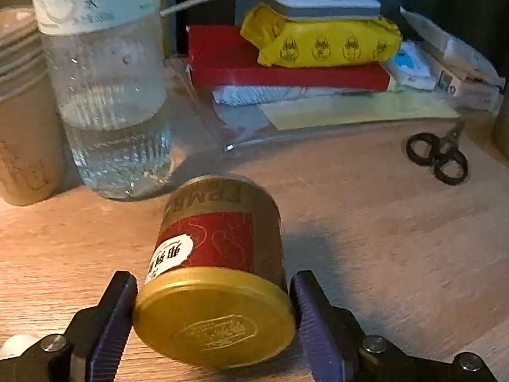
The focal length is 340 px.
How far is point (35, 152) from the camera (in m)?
0.18
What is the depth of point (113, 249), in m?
0.18
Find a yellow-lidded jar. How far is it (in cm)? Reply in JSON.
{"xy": [213, 304], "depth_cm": 9.5}
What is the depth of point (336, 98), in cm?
28.1
